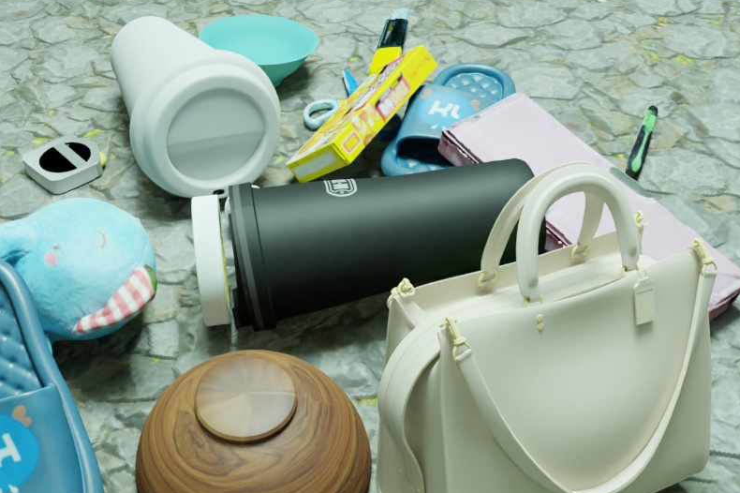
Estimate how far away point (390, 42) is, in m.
0.918
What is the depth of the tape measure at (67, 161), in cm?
80.0
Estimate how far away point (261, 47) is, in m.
0.867
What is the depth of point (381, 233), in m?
0.556
